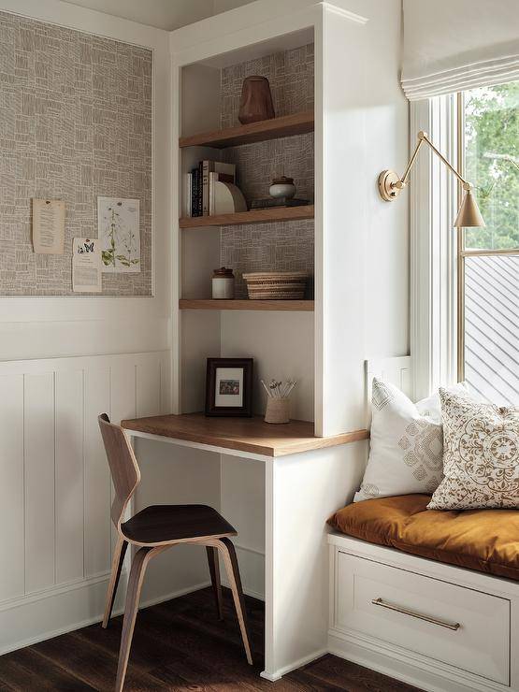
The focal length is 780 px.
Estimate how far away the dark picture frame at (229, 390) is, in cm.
333.0
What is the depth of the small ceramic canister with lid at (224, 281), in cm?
329.5
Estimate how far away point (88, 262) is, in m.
3.062
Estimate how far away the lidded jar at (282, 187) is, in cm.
302.3
